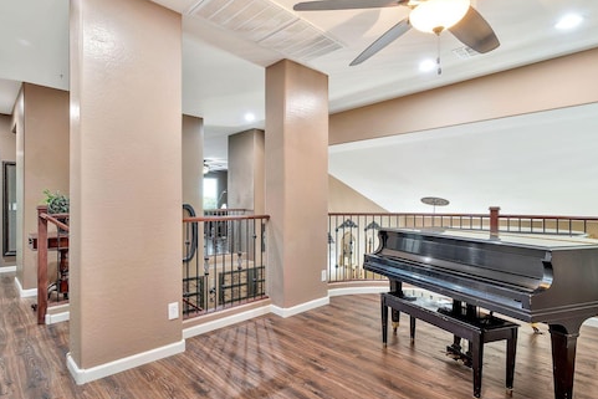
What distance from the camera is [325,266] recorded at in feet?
13.5

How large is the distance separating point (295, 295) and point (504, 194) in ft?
13.6

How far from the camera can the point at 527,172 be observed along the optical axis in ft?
16.7

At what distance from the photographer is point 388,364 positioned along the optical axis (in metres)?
2.59

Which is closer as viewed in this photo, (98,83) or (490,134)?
(98,83)

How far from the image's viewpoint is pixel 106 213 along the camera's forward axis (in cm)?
225

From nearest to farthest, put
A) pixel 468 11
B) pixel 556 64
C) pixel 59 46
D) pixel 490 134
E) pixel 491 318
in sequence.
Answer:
pixel 468 11, pixel 491 318, pixel 59 46, pixel 556 64, pixel 490 134

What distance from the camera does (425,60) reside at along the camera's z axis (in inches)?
153

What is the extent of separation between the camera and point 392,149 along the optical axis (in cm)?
579

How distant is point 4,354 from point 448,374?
3495 millimetres

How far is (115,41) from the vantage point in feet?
7.62

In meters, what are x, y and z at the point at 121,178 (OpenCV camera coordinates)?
(-1.33, -0.16, 2.33)

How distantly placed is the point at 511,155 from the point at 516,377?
340cm

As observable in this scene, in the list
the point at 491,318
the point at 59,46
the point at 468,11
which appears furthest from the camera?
the point at 59,46

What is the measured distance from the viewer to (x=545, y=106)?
3.89 meters

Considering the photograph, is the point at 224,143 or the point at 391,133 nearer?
the point at 391,133

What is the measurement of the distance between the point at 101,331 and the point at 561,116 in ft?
16.8

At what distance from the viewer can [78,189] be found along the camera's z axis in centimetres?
217

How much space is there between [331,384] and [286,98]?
9.27 ft

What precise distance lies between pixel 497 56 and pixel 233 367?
13.5ft

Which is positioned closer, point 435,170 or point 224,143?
point 435,170

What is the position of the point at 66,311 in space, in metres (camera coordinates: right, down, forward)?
(-2.47, 1.18, 3.25)

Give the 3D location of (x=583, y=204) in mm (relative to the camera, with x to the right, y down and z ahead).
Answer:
(4209, 80, 5269)
